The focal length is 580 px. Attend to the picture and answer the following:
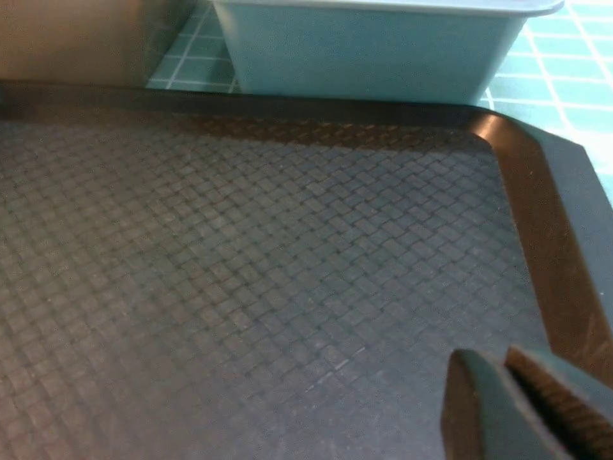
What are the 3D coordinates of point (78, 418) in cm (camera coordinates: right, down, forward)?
(-9.4, 7.7, 23.4)

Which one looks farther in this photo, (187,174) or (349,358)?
(187,174)

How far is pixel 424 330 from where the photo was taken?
274 mm

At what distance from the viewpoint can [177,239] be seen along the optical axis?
314 mm

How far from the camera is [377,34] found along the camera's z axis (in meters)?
0.373

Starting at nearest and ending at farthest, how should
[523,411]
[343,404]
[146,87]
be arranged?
[523,411], [343,404], [146,87]

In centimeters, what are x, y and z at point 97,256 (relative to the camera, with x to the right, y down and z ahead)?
(-11.1, 1.4, 30.3)

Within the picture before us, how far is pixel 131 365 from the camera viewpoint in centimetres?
25.4

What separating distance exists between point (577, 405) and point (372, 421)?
0.521ft

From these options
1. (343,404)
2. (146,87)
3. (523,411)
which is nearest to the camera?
(523,411)

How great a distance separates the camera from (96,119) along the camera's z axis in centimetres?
39.8

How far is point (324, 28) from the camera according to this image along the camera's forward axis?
37.1 cm

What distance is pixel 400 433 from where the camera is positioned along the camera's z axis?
0.234 metres

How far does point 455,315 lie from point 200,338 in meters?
0.122

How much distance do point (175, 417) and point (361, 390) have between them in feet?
0.258

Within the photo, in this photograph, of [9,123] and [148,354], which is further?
[9,123]

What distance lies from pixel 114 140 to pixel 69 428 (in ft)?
0.681

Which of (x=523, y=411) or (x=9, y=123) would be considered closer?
(x=523, y=411)

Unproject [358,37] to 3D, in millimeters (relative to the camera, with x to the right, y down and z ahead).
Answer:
(33, -123, 375)

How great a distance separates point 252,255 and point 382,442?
0.119 m

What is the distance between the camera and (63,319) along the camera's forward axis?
10.69 inches

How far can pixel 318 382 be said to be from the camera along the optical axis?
0.250 metres

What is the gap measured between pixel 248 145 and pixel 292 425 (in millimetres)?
202
